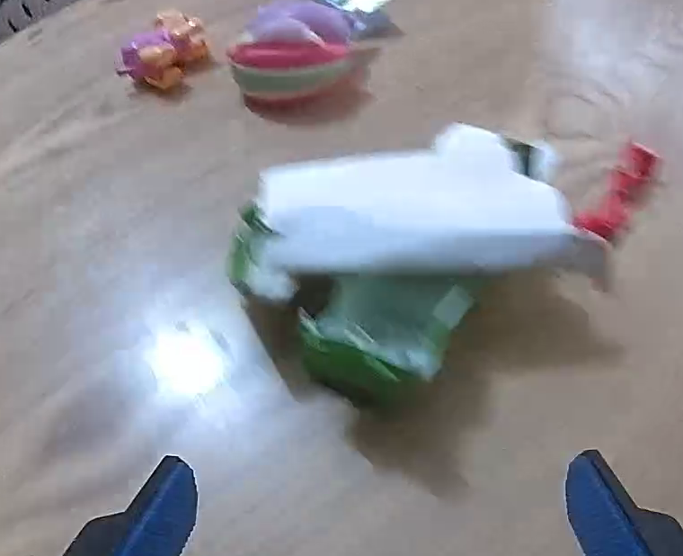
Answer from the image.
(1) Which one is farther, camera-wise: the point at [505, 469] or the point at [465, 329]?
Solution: In this photo, of the point at [505, 469] and the point at [465, 329], the more distant one is the point at [465, 329].
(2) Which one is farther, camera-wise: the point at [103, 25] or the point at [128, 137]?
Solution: In this photo, of the point at [103, 25] and the point at [128, 137], the more distant one is the point at [103, 25].
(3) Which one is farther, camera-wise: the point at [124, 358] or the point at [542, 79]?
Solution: In this photo, of the point at [124, 358] and the point at [542, 79], the more distant one is the point at [542, 79].
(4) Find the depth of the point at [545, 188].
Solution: The point at [545, 188] has a depth from the camera of 170 mm.
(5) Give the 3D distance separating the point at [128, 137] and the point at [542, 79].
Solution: A string stretched from the point at [128, 137] to the point at [542, 79] would measure 225 mm.
